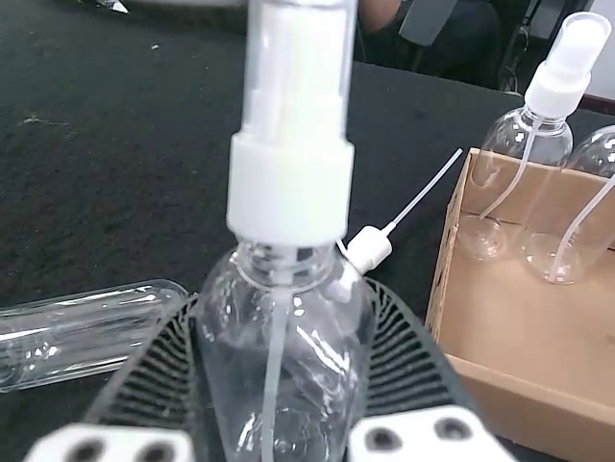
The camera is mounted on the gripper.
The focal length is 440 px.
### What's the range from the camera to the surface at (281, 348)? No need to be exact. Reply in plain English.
Depth: 10 cm.

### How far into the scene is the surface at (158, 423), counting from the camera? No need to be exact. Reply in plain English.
It's about 8 cm away.

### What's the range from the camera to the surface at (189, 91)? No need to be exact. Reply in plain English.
Maybe 47 cm.

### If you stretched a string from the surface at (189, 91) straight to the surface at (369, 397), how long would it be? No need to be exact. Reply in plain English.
Straight line: 45 cm.

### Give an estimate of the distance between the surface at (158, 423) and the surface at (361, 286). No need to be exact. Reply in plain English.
Roughly 6 cm in a straight line.

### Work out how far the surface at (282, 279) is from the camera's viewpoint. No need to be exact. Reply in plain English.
Around 10 cm.

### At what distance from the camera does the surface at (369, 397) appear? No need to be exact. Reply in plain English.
That's 9 cm.

